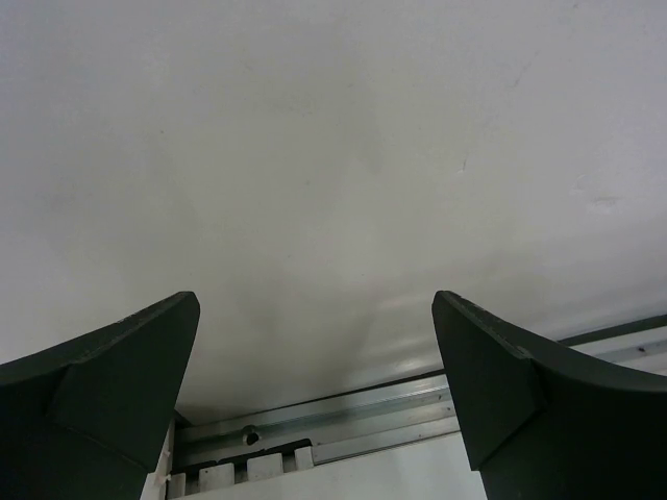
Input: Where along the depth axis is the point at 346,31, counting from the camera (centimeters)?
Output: That's 12.1 centimeters.
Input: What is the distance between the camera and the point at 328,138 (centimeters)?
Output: Looks like 14.7 centimeters.
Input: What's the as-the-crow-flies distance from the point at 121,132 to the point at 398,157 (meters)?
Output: About 0.100 meters.
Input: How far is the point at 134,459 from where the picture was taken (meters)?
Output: 0.104 meters, roughly.
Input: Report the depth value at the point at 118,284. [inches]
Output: 7.2 inches, roughly.
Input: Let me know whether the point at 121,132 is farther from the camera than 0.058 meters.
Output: Yes
